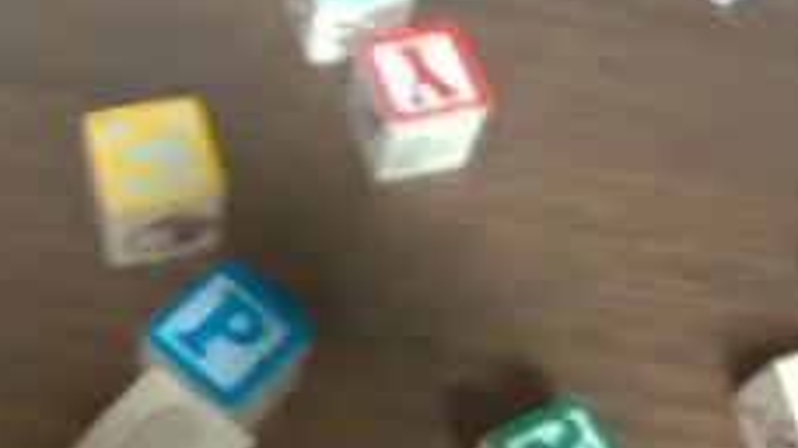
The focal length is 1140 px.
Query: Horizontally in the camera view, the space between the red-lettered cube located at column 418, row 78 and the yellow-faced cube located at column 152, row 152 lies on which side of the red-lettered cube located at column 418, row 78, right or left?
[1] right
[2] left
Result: 2
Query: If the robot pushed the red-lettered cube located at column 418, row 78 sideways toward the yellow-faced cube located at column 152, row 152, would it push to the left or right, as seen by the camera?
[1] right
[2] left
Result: 2
